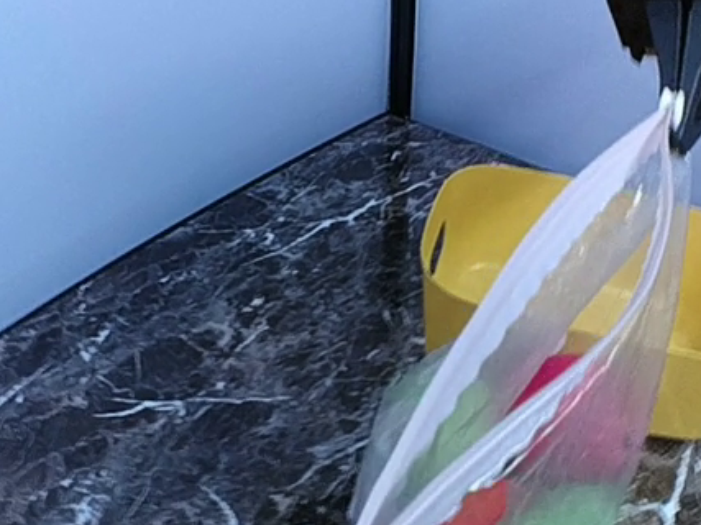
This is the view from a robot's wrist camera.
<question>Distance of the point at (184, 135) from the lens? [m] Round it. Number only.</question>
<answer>0.64</answer>
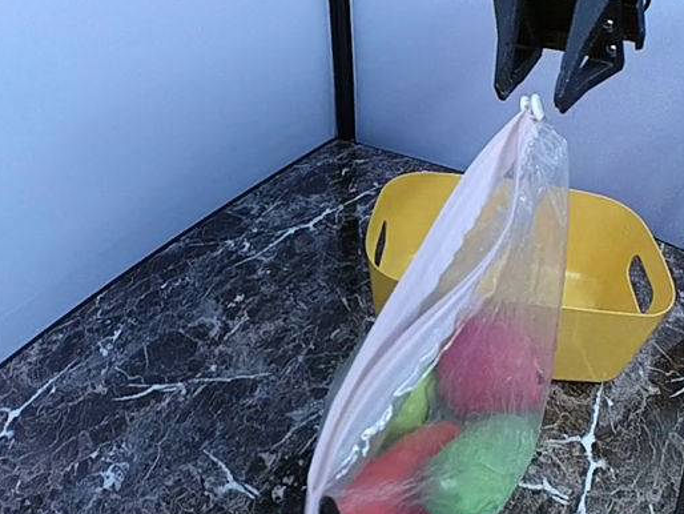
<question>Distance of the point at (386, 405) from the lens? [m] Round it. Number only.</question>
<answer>0.10</answer>
